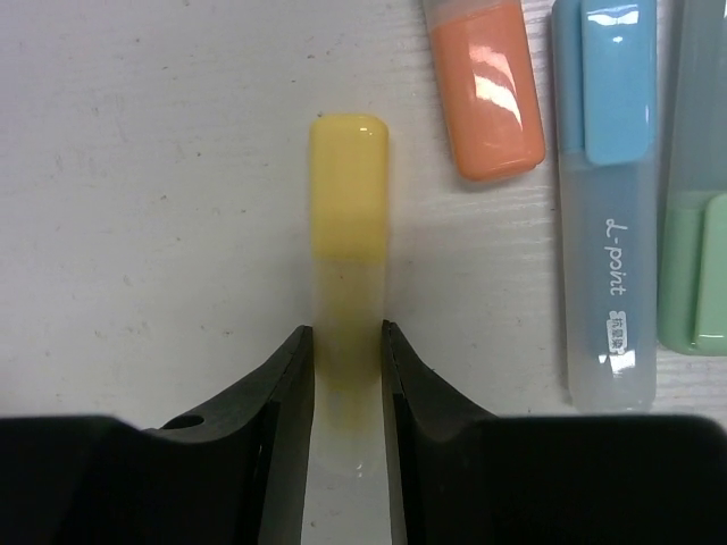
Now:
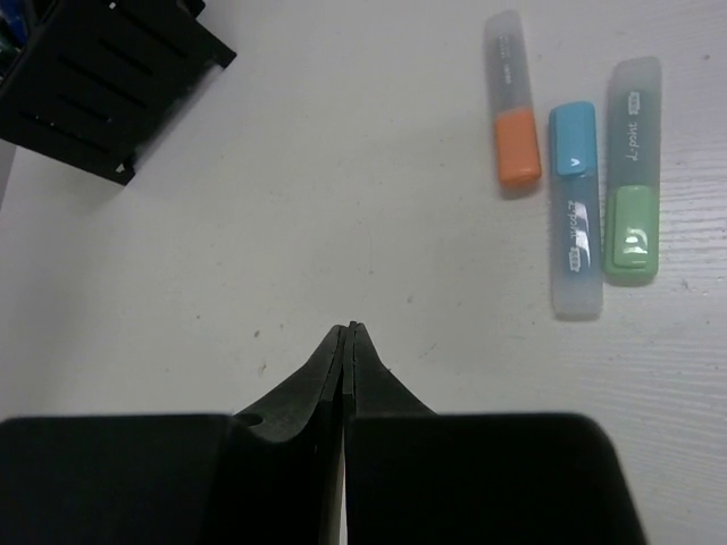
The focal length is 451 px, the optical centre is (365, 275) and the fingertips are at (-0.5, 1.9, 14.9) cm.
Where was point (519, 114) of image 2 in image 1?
[496, 12]
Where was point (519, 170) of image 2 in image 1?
[507, 157]
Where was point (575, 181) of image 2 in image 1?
[621, 176]
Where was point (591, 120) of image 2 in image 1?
[653, 32]
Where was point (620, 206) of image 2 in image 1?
[715, 238]
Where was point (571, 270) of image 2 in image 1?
[611, 352]
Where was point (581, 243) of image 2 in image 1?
[628, 302]
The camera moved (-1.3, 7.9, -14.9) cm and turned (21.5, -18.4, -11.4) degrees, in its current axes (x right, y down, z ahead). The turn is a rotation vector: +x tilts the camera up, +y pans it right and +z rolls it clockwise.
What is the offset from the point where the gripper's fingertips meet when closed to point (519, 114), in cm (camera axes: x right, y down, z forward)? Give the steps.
Match in image 1: (496, 12)
Lens distortion: small
Corrected for the turn = (496, 12) rotated by (-21.5, 18.4, 11.4) degrees = (683, 226)
Disparity in x = 683 - 519 = 164 px
Pixels from centre = 683 - 365 = 318 px
Depth = (focal length · move right - pixels from centre · move ahead) / disparity = (451 · (-1.3) - 318 · (-14.9)) / 164 = (-586.3 - (-4738.2)) / 164 = 4151.9 / 164 = 25.3 cm
Right of the camera ≈ 8.7 cm
Down from the camera ≈ -9.2 cm
Offset = (right, down, depth) - fingertips = (8.7, -9.2, 25.3) - (-0.5, 1.9, 14.9) = (9.2, -11.1, 10.4) cm
Between the fingers? no
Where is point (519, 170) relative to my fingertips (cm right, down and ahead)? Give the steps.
Match in image 1: (507, 157)
Lens distortion: small
Corrected for the turn = (507, 157) rotated by (-21.5, 18.4, 11.4) degrees = (695, 376)
Disparity in y = 376 - 170 = 206 px
Pixels from centre = 376 - 275 = 101 px
Depth = (focal length · move down - pixels from centre · move ahead) / disparity = (451 · 7.9 - 101 · (-14.9)) / 206 = (3562.9 - (-1504.9)) / 206 = 5067.8 / 206 = 24.6 cm
Right of the camera = (x - centre x) · depth / focal length = (519 - 365) · 24.6 / 451 = 8.4 cm
Down from the camera = (y - centre y) · depth / focal length = (170 - 275) · 24.6 / 451 = -5.7 cm
Offset = (right, down, depth) - fingertips = (8.4, -5.7, 24.6) - (-0.5, 1.9, 14.9) = (8.9, -7.6, 9.7) cm
Between the fingers? no
